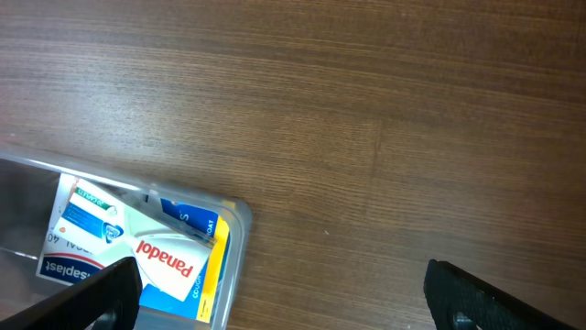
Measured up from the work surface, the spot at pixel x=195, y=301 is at thirty-six millimetres.
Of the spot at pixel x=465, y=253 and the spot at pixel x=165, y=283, the spot at pixel x=465, y=253 is lower.
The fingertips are one hundred ninety-five millimetres off the work surface.
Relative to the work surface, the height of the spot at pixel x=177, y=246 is sixty-one millimetres.
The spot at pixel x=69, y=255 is forty-four millimetres above the work surface.
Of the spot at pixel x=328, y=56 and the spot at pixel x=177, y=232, the spot at pixel x=328, y=56 is lower.
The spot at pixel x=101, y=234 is sixty-seven millimetres above the work surface.
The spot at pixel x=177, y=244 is sixty-one millimetres above the work surface.
